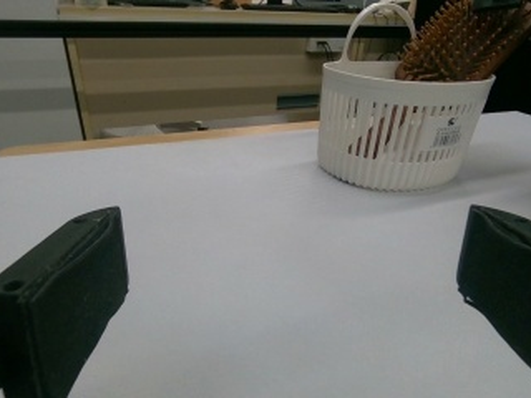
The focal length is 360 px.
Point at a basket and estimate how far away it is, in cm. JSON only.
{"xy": [397, 123], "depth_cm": 30.1}
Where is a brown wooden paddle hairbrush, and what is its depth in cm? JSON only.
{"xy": [468, 38], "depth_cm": 33.8}
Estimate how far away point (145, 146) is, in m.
0.422
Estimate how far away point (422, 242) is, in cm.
26.8
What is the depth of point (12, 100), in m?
1.206
